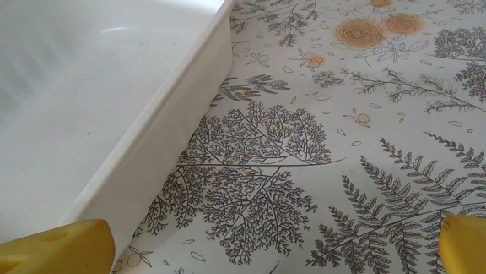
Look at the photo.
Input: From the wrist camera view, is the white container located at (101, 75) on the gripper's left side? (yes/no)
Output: Yes.
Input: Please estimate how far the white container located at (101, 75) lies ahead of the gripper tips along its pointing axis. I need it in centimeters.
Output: 17.3 centimeters from the fingertips.
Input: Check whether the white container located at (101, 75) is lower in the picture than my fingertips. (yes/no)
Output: No.
